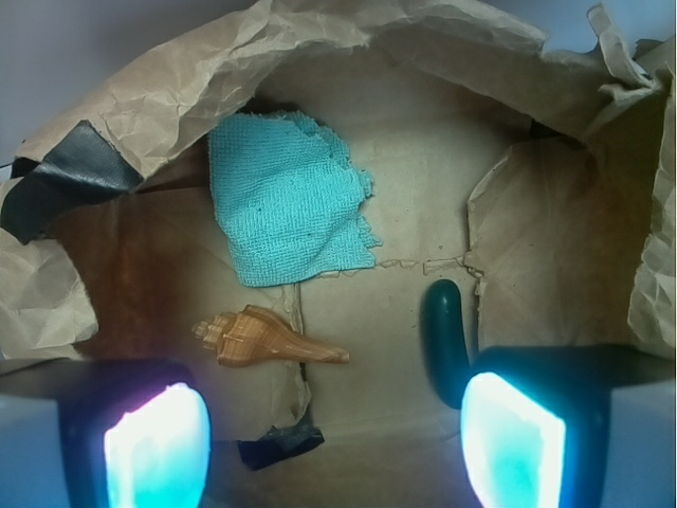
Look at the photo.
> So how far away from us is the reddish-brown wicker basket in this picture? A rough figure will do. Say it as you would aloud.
not in this picture
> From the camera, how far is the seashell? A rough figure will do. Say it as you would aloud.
eighteen centimetres
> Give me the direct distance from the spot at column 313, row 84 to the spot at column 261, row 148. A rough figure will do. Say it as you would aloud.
five centimetres
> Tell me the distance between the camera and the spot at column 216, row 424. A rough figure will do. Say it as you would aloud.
twenty-one centimetres
